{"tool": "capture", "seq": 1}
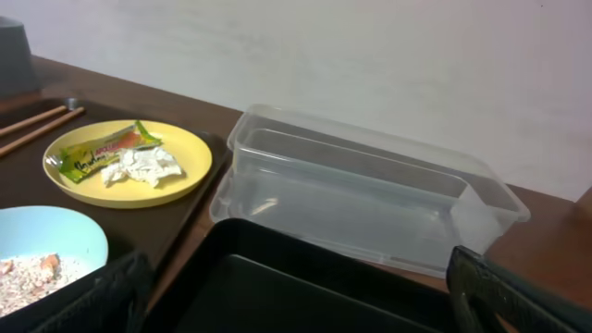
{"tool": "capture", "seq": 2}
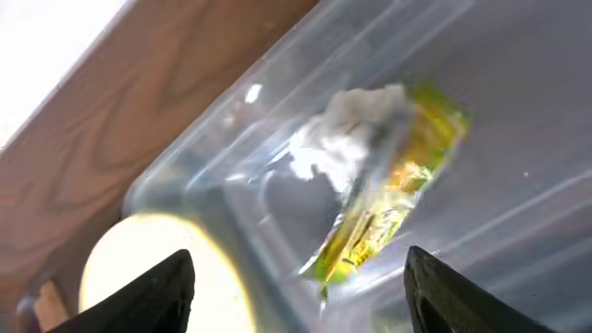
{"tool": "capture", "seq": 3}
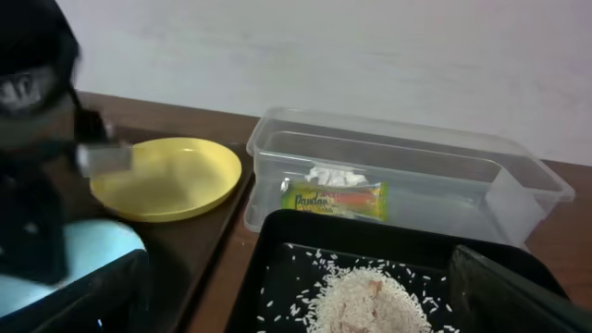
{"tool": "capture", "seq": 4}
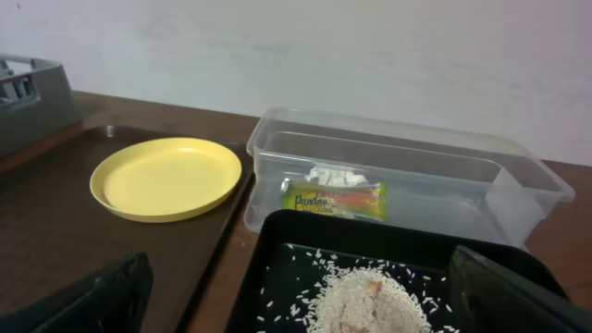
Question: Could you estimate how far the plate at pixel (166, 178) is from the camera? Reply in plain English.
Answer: That's 40.3 centimeters.

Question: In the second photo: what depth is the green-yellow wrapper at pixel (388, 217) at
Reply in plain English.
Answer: Looks like 17.5 centimeters.

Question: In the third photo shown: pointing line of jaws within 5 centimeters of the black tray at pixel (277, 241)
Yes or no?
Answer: no

